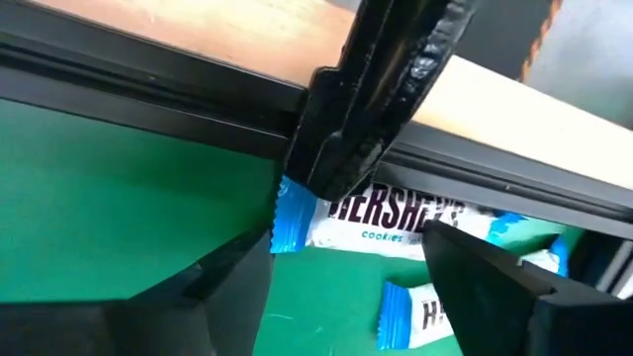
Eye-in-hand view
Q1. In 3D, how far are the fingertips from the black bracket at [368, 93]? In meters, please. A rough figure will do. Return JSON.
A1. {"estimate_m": 0.05}

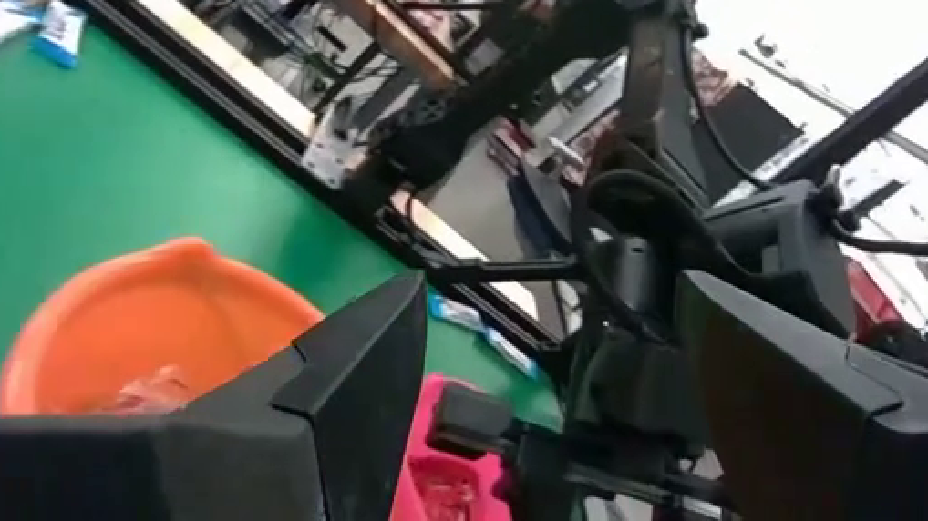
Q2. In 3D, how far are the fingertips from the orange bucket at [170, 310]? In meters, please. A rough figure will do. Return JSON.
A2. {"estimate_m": 0.25}

